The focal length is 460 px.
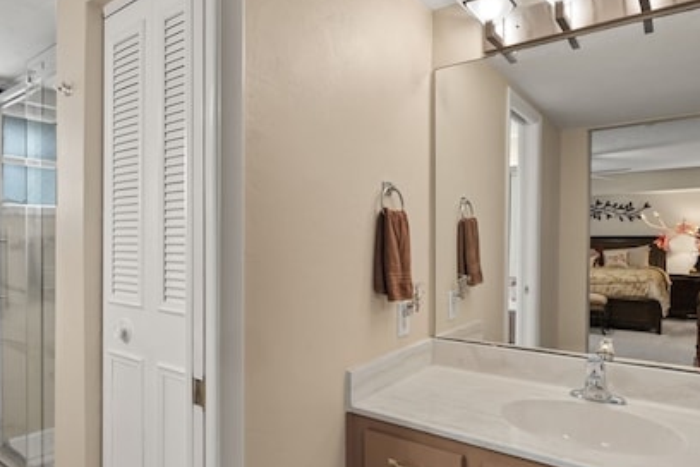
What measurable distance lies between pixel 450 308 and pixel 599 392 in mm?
580

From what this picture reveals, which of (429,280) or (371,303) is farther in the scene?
(429,280)

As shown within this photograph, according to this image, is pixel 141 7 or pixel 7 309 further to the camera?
pixel 7 309

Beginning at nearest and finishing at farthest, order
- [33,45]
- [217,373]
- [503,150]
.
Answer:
[217,373] < [503,150] < [33,45]

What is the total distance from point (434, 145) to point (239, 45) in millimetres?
979

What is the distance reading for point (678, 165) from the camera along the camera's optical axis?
1468 millimetres

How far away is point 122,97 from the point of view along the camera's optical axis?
162cm

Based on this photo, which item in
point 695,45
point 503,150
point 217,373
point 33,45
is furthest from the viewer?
point 33,45

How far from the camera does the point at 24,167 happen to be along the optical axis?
2391 mm

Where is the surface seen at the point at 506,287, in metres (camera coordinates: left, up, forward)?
(-0.61, -0.21, 1.78)

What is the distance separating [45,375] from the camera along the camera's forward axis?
88.9 inches

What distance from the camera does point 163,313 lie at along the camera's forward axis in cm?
147

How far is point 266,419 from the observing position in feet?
3.66

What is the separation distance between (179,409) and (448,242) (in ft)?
3.73

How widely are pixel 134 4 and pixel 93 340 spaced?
3.94ft

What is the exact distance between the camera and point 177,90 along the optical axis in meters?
1.46

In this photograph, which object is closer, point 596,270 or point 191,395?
point 191,395

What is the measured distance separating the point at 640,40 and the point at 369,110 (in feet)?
2.93

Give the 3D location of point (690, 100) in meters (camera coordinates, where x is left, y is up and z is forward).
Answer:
(-1.06, 0.41, 1.46)

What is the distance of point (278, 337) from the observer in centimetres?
114

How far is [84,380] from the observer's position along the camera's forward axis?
1632mm

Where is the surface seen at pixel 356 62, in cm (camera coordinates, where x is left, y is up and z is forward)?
(-2, 53, 143)

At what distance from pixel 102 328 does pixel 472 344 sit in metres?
1.39
